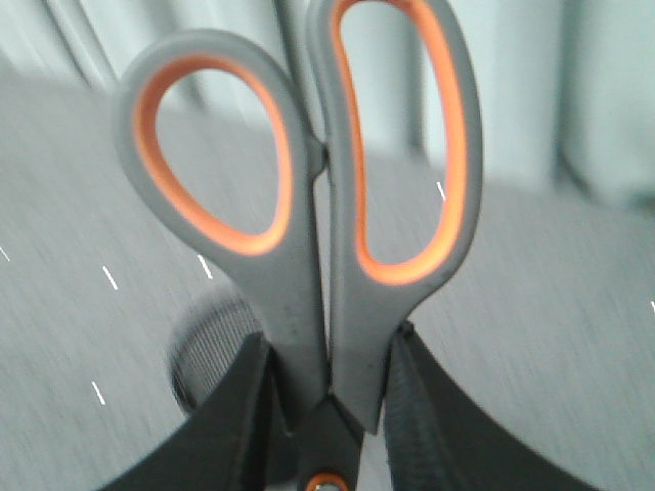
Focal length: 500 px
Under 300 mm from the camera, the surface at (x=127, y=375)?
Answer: no
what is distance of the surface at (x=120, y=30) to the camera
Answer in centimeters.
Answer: about 61.0 cm
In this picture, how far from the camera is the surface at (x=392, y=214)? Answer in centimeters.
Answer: about 49.4 cm
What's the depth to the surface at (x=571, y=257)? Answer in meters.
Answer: about 0.439 m
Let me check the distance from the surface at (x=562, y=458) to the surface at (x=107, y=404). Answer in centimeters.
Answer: about 32.1 cm
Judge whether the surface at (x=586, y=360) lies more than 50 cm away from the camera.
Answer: no
